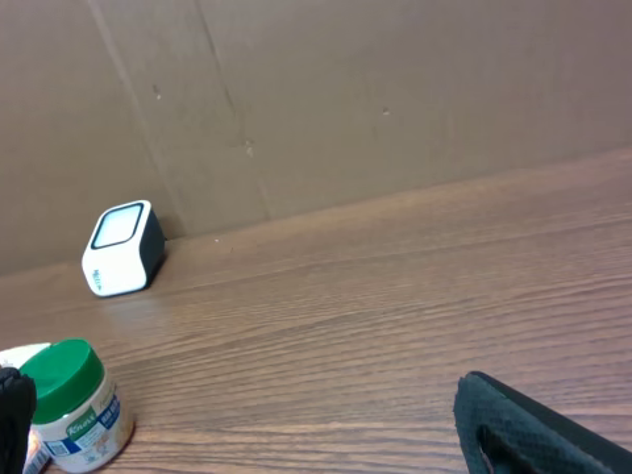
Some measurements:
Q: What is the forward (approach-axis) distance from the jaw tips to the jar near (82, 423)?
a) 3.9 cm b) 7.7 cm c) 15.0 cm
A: c)
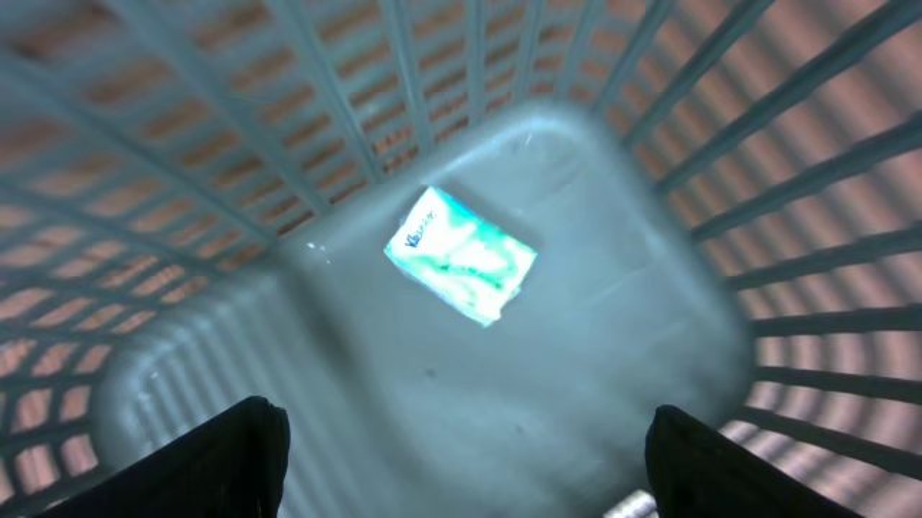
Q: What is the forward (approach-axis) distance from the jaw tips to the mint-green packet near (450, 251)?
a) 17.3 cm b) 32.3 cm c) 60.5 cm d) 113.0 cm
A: a)
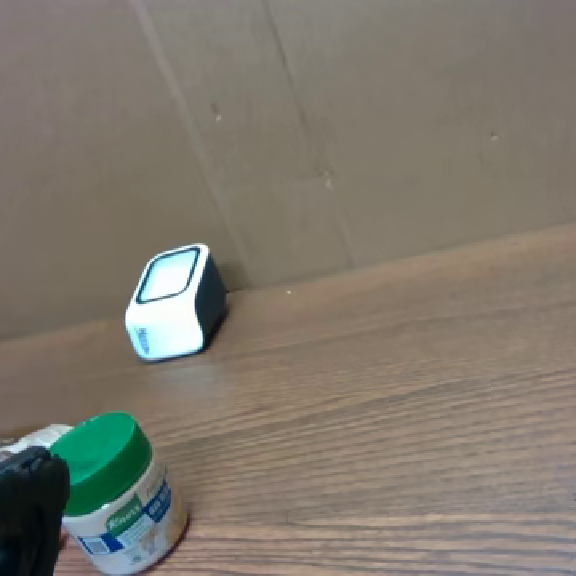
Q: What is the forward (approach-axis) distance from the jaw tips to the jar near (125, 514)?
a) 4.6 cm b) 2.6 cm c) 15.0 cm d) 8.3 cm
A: c)
